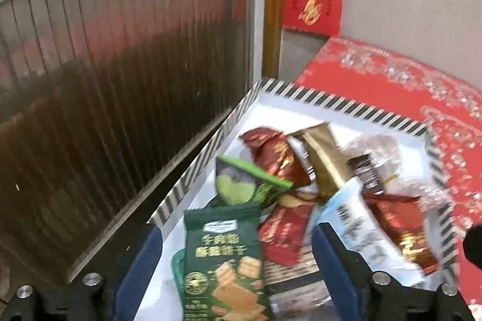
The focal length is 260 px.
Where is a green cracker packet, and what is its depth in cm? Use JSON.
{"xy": [227, 309], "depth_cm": 12.6}
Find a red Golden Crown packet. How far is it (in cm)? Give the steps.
Position in the image: (282, 230)
Opposite edges: (265, 220), (305, 232)
Size in pixels = √((305 - 265)² + (232 - 220)²) = 42 px
True size ≈ 2.9 cm
Distance from the camera = focal length · true size / size in pixels = 260 · 2.9 / 42 = 18.0 cm
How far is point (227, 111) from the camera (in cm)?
70.7
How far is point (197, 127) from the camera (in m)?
0.593
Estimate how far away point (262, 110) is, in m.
0.313
